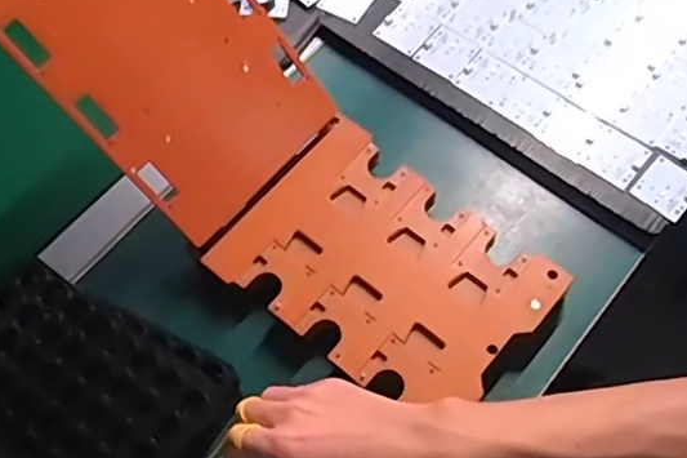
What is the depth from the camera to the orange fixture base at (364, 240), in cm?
57.0
